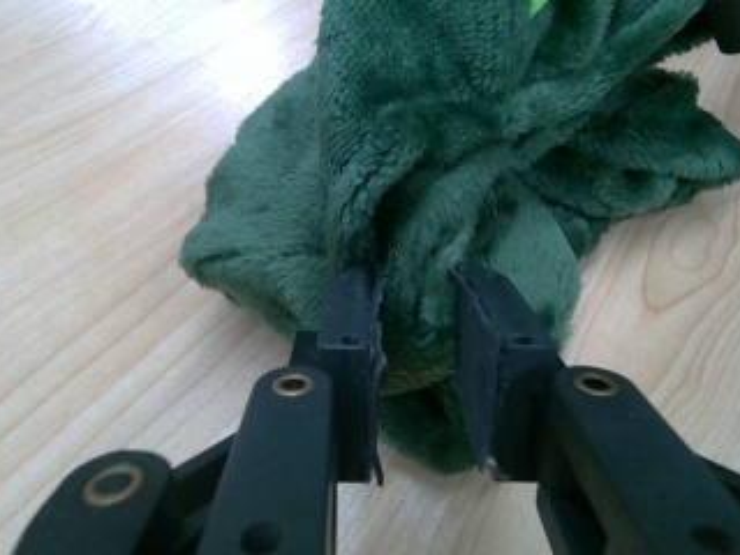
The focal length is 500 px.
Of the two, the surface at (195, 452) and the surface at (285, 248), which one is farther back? The surface at (195, 452)
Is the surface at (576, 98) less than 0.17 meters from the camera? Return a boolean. True
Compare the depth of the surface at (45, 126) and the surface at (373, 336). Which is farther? The surface at (45, 126)
